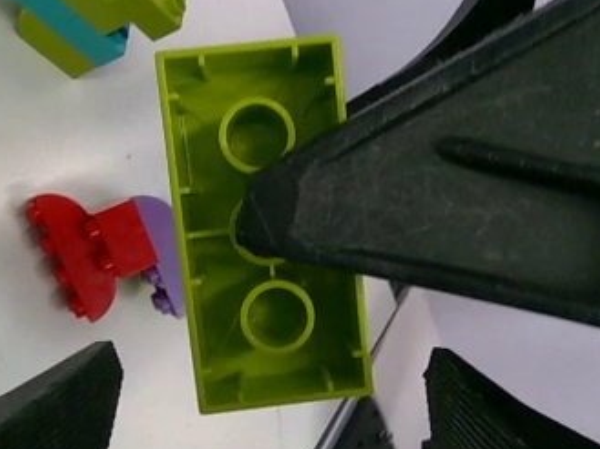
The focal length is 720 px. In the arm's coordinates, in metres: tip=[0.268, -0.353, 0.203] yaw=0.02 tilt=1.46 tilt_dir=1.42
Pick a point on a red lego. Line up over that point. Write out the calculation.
Red lego: at (103, 247)
Spot straight below the gripper: (268, 359)
Offset right in the picture ≈ 0.075 m, ignoring height (the point only appears left of the landing spot because of the viewpoint)
Offset up in the picture ≈ 0.107 m
Picture right, in the arm's axes = (cos(yaw), sin(yaw)) = (cos(0.02), sin(0.02)) = (1.000, 0.020)
Picture up, in the arm's axes = (-sin(yaw), cos(yaw)) = (-0.020, 1.000)
Move = offset right × picture right + offset up × picture up = 0.075 × (1.000, 0.020) + 0.107 × (-0.020, 1.000) = (0.073, 0.108) m
Target = tip + move = (0.268, -0.353) + (0.073, 0.108) = (0.341, -0.245) m
Length of the move = √(0.073² + 0.108²) = 0.130 m
Lined up before moving (within 0.02 m)? 0.130 ≥ 0.02, so no
